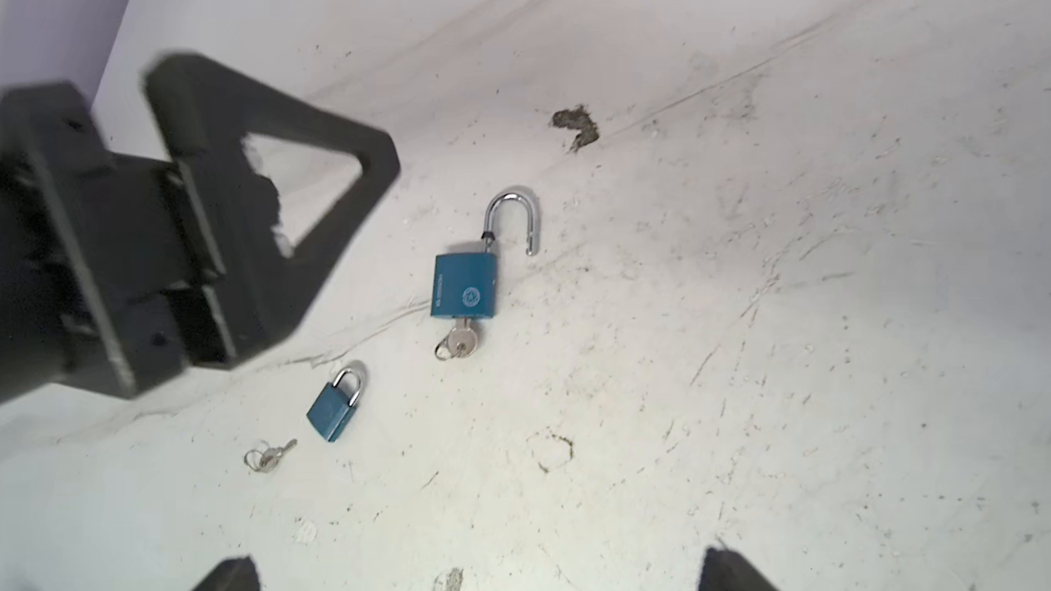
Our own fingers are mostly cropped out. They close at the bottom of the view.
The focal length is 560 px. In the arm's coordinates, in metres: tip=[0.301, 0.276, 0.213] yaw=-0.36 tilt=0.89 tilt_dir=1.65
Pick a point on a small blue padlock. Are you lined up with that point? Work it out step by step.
Small blue padlock: pixel (329, 414)
Spot straight below the gripper: (664, 501)
Gap right in the image ≈ -0.190 m
Gap up in the image ≈ 0.042 m
Image right, in the arm's axes = (cos(yaw), sin(yaw)) = (cos(-0.36), sin(-0.36)) = (0.936, -0.352)
Image up, in the arm's axes = (-sin(yaw), cos(yaw)) = (0.352, 0.936)
Move = gap right × image right + gap up × image up = -0.190 × (0.936, -0.352) + 0.042 × (0.352, 0.936) = (-0.163, 0.106) m
New position = tip + move = (0.301, 0.276) + (-0.163, 0.106) = (0.138, 0.382) m
Distance to move = √((-0.163)² + 0.106²) = 0.194 m
Lined up (within 0.02 m)? 0.194 ≥ 0.02, so no
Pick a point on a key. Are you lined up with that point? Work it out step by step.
Key: pixel (263, 459)
Spot straight below the gripper: (664, 501)
Gap right in the image ≈ -0.250 m
Gap up in the image ≈ 0.017 m
Image right, in the arm's axes = (cos(yaw), sin(yaw)) = (cos(-0.36), sin(-0.36)) = (0.936, -0.352)
Image up, in the arm's axes = (-sin(yaw), cos(yaw)) = (0.352, 0.936)
Move = gap right × image right + gap up × image up = -0.250 × (0.936, -0.352) + 0.017 × (0.352, 0.936) = (-0.228, 0.104) m
New position = tip + move = (0.301, 0.276) + (-0.228, 0.104) = (0.073, 0.380) m
Distance to move = √((-0.228)² + 0.104²) = 0.251 m
Lined up (within 0.02 m)? 0.251 ≥ 0.02, so no
